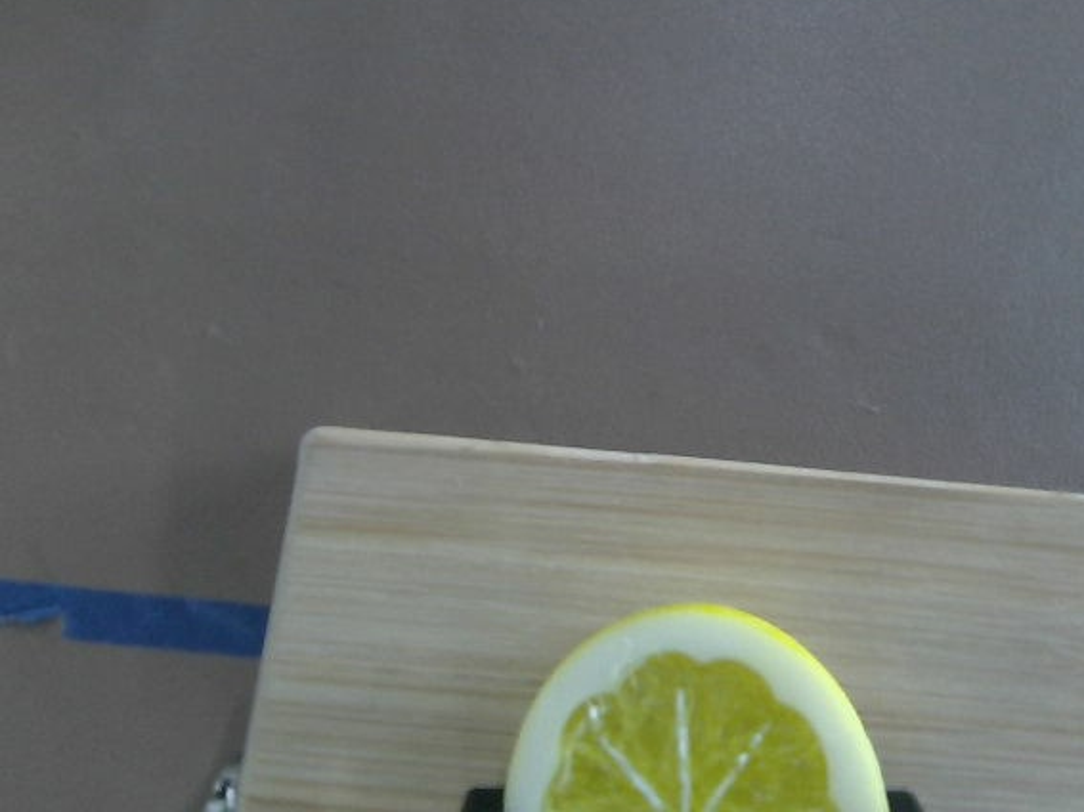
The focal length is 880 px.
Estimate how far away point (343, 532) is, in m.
0.166
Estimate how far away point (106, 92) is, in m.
0.205
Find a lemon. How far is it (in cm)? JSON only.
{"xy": [691, 707], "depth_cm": 12.2}
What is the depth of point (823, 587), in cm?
16.4
